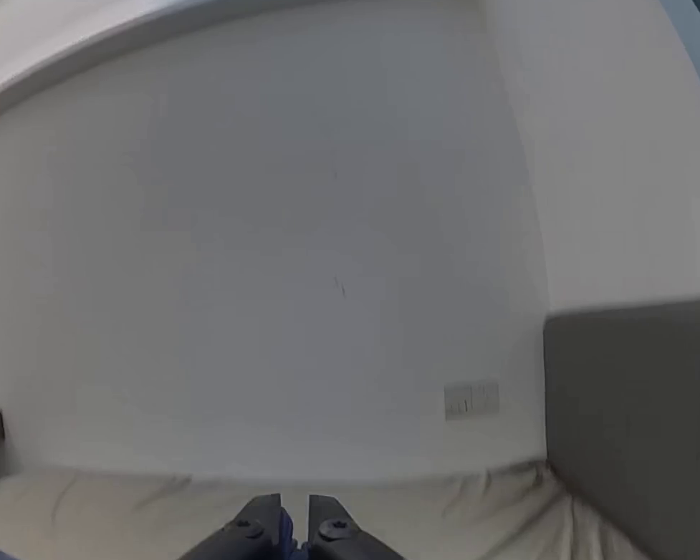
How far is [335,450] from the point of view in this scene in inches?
47.66

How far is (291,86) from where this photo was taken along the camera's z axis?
1360mm

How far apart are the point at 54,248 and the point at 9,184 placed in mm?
502

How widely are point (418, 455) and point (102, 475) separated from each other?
1.176 meters

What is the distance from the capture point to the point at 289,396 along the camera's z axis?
1.237 m

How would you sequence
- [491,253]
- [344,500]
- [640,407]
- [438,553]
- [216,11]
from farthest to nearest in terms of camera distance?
[216,11], [491,253], [344,500], [438,553], [640,407]

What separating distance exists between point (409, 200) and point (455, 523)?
944 millimetres

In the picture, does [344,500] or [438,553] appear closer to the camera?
[438,553]

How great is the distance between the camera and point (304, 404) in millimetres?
1232

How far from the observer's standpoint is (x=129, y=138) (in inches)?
54.42

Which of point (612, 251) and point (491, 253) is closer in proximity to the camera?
point (612, 251)

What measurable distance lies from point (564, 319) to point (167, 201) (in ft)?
4.343

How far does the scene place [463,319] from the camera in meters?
1.230

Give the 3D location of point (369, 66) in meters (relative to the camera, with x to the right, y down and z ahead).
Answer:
(0.084, -0.772, 1.352)

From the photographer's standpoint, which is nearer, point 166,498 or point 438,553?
point 438,553

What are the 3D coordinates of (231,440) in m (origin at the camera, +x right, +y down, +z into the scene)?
(-0.387, 0.528, 1.232)

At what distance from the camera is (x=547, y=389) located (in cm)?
111.5

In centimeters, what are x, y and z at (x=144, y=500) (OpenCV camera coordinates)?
(-63.3, 68.2, 102.5)

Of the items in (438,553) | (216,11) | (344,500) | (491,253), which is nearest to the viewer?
(438,553)

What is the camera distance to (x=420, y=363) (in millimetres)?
1223

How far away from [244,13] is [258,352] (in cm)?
135.6

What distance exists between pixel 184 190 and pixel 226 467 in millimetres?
977

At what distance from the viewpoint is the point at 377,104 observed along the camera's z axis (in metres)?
1.330
